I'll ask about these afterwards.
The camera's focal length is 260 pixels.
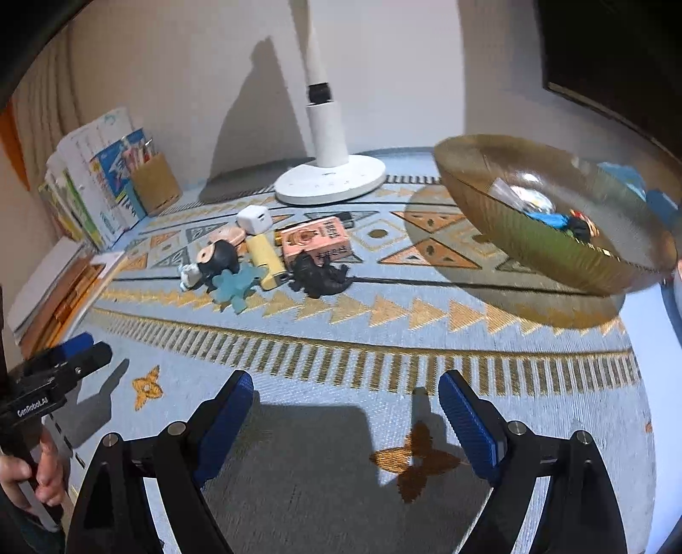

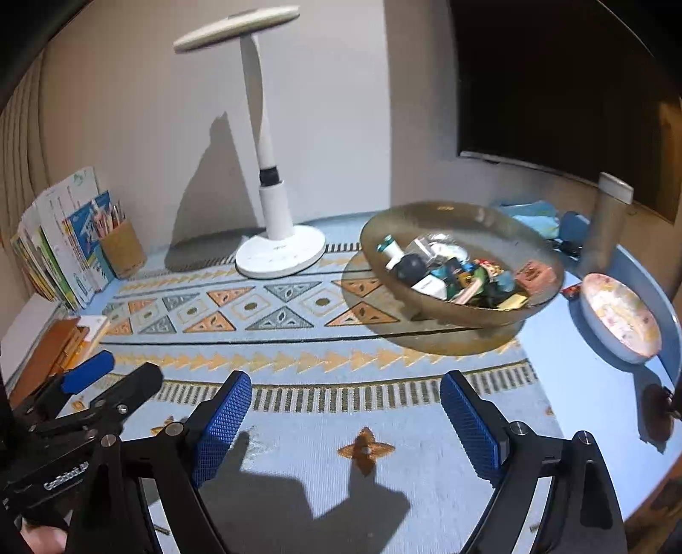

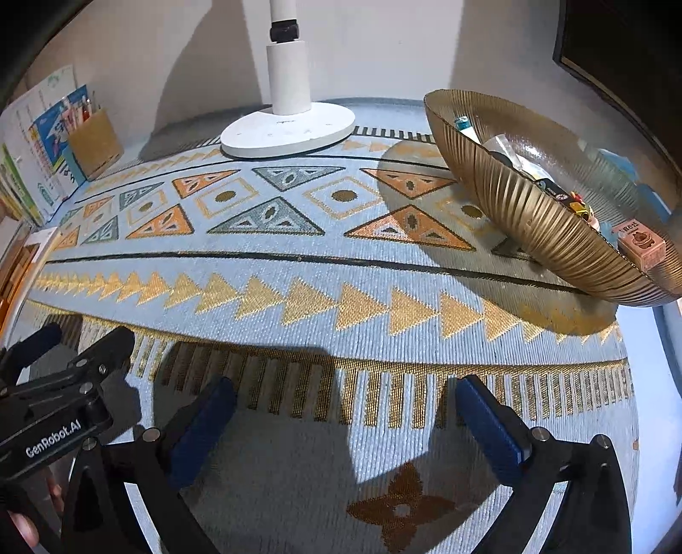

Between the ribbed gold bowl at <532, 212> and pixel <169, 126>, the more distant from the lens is pixel <169, 126>.
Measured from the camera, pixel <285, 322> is 5.1 in away.
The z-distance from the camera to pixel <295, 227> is 6.6 in.
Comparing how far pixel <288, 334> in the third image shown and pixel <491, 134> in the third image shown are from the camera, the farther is pixel <491, 134> in the third image shown.
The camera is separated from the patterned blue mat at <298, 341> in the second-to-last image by 11.4 in.
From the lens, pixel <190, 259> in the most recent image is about 6.1 in away.
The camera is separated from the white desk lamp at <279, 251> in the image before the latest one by 16.4 in.
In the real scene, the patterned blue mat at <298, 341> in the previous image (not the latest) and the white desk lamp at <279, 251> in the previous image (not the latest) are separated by 7.4 in, point to point.
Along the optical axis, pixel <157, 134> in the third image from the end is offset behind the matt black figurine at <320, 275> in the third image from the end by 8.0 in.
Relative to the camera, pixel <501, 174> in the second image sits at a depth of 16.7 in.
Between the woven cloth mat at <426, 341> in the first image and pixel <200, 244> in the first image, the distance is 11.3 in.
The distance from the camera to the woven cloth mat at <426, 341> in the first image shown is 6.2 in.
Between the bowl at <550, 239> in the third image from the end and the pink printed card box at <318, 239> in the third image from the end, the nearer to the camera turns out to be the bowl.
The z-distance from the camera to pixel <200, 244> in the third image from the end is 11.6 in.
